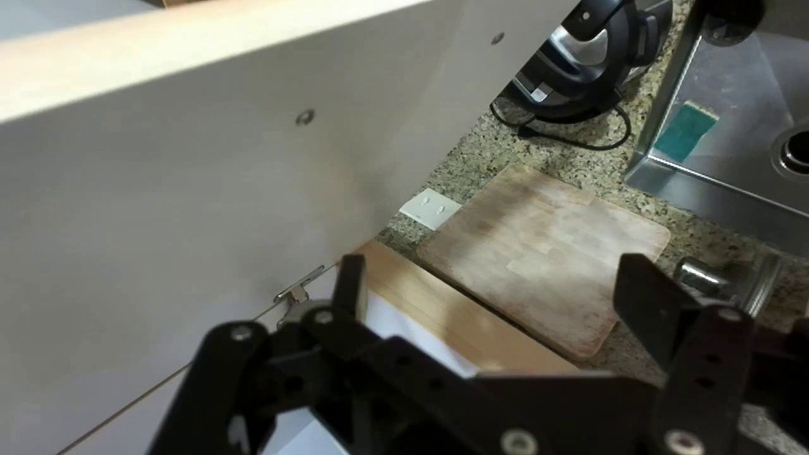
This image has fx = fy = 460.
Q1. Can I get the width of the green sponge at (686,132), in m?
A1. 0.07 m

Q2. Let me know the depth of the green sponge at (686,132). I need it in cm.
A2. 98 cm

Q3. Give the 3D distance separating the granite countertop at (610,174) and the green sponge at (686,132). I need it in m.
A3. 0.18 m

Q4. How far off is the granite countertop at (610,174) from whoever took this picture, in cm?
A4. 98 cm

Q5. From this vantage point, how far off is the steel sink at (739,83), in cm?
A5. 87 cm

